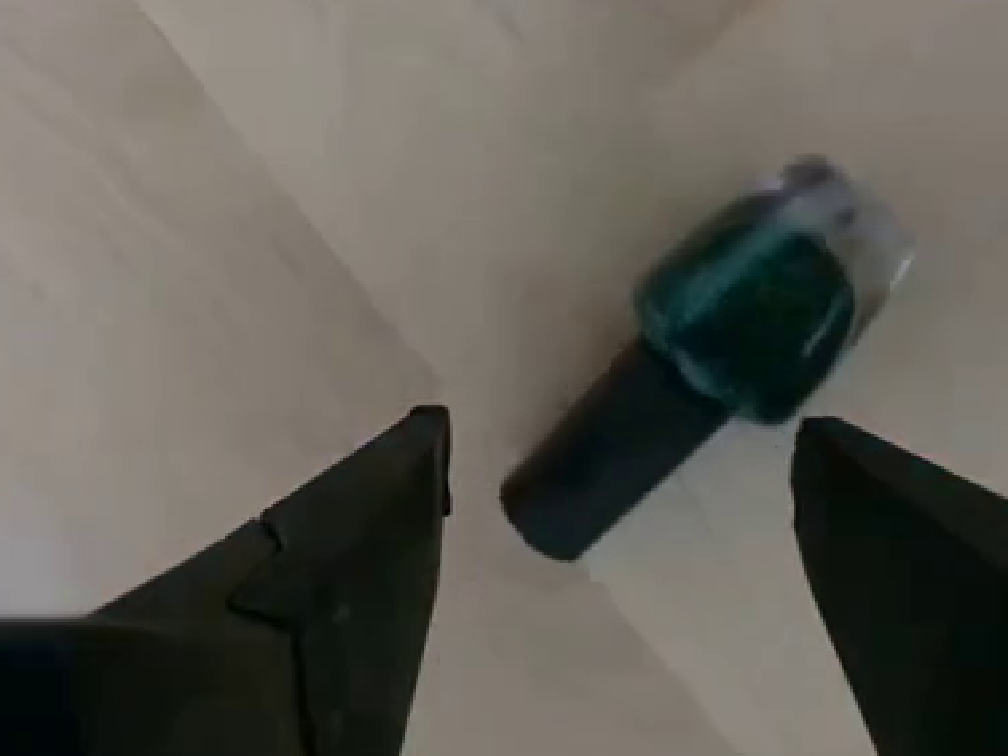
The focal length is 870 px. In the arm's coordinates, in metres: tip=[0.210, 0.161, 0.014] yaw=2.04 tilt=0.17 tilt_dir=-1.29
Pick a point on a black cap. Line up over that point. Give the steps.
Black cap: at (642, 416)
Where the gripper would land: (616, 424)
Gap right in the image ≈ 0.003 m
Gap up in the image ≈ 0.002 m
Image right, in the arm's axes = (cos(yaw), sin(yaw)) = (cos(2.04), sin(2.04)) = (-0.452, 0.892)
Image up, in the arm's axes = (-sin(yaw), cos(yaw)) = (-0.892, -0.452)
Move = gap right * image right + gap up * image up = 0.003 * (-0.452, 0.892) + 0.002 * (-0.892, -0.452) = (-0.003, 0.002) m
New position = tip + move = (0.210, 0.161) + (-0.003, 0.002) = (0.207, 0.163) m
Distance to move = sqrt((-0.003)^2 + 0.002^2) = 0.004 m
Lined up before the move (within 0.02 m)? 0.004 < 0.02, so yes
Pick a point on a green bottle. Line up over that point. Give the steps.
Green bottle: at (760, 296)
Where the gripper would land: (616, 424)
Gap right in the image ≈ 0.018 m
Gap up in the image ≈ 0.019 m
Image right, in the arm's axes = (cos(yaw), sin(yaw)) = (cos(2.04), sin(2.04)) = (-0.452, 0.892)
Image up, in the arm's axes = (-sin(yaw), cos(yaw)) = (-0.892, -0.452)
Move = gap right * image right + gap up * image up = 0.018 * (-0.452, 0.892) + 0.019 * (-0.892, -0.452) = (-0.025, 0.007) m
New position = tip + move = (0.210, 0.161) + (-0.025, 0.007) = (0.185, 0.168) m
Distance to move = sqrt((-0.025)^2 + 0.007^2) = 0.026 m
Lined up before the move (within 0.02 m)? 0.026 >= 0.02, so no
